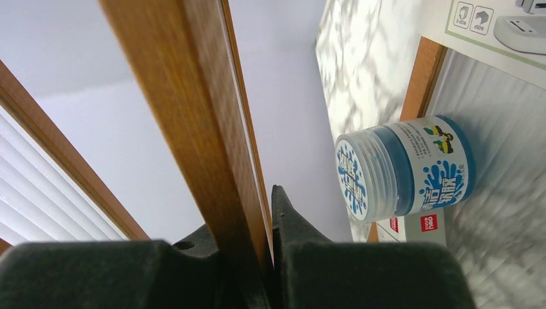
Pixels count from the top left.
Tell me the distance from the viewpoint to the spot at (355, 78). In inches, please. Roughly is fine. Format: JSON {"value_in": 15}
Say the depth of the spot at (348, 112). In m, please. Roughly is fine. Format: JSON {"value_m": 0.43}
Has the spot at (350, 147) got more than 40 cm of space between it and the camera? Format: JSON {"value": false}
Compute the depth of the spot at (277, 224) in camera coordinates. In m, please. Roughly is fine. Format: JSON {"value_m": 0.09}
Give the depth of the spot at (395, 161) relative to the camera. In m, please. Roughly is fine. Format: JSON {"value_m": 0.18}
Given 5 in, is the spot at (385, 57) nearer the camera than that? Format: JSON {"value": false}
